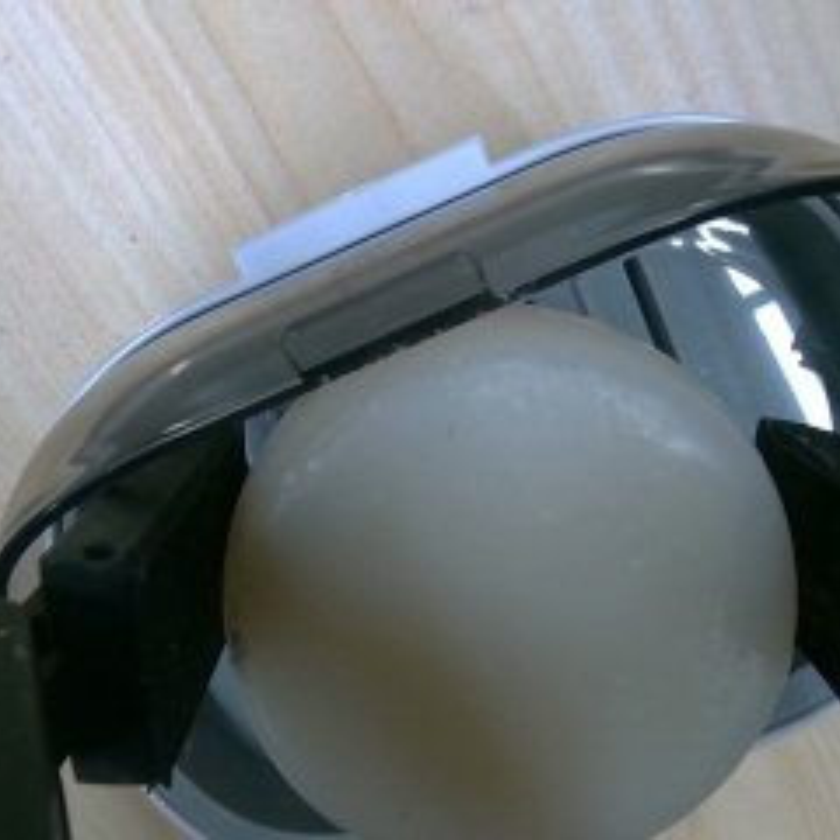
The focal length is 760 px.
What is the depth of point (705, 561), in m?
0.078
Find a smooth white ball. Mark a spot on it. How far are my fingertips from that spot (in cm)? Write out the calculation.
Where the fingertips would meet: pixel (492, 463), depth ≈ 11.2 cm
Smooth white ball: pixel (512, 561), depth ≈ 7.7 cm
Ahead = object depth - fingertip depth = 7.7 - 11.2 = -3.5 cm
Right of the fingertips ≈ -0.1 cm
Down from the fingertips ≈ 0.8 cm
Total distance = √(ahead² + right² + down²) = √((-3.5)² + (-0.1)² + 0.8²) = 3.6 cm
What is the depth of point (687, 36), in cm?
12.8
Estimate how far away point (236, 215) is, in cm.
13.3
